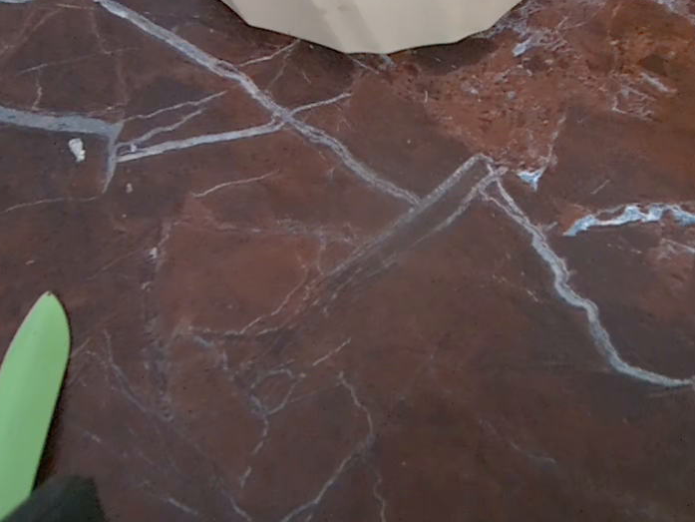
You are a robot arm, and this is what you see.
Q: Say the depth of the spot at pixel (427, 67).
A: About 21.2 cm
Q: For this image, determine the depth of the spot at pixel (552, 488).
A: About 15.8 cm
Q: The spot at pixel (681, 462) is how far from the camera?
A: About 15.7 cm
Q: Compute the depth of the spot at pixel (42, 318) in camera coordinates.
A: About 18.9 cm
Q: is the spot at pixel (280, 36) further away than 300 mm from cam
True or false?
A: False
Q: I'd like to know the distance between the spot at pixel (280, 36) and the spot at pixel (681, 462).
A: About 16.6 cm
